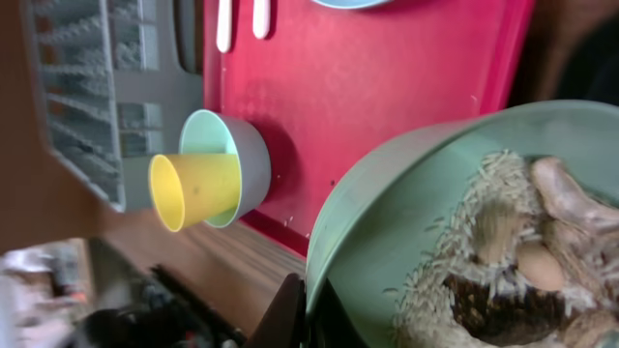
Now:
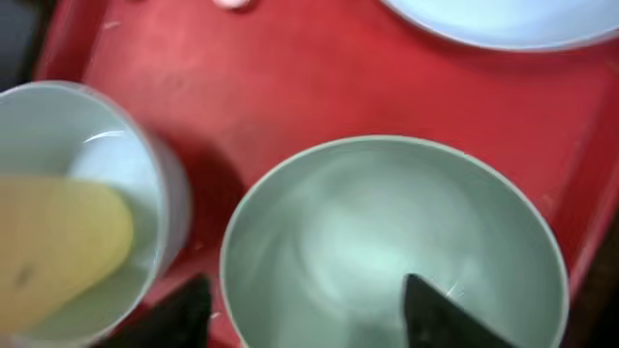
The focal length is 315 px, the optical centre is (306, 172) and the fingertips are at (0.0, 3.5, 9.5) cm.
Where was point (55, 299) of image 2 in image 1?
[212, 205]
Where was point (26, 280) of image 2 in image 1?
[197, 192]
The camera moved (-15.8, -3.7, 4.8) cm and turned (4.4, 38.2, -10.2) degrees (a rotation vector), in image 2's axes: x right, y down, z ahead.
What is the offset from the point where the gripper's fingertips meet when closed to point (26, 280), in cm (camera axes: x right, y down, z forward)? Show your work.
Same point in image 1: (197, 192)
Lens distortion: small
With the camera's turn undone = (197, 192) rotated by (-4.4, -38.2, 10.2) degrees = (-194, 178)
Disparity in x = -194 - 26 = -220 px
Pixels from centre = -194 - 306 = -500 px
Depth = (focal length · move right - pixels from centre · move ahead) / disparity = (315 · (-15.8) - (-500) · 4.8) / (-220) = (-4977 - (-2400)) / (-220) = -2577 / (-220) = 11.7 cm
Right of the camera = (x - centre x) · depth / focal length = (26 - 306) · 11.7 / 315 = -10.4 cm
Down from the camera = (y - centre y) · depth / focal length = (280 - 172) · 11.7 / 315 = 4.0 cm
Offset = (right, down, depth) - fingertips = (-10.4, 4.0, 11.7) - (0.0, 3.5, 9.5) = (-10.4, 0.5, 2.2) cm
Between the fingers? no
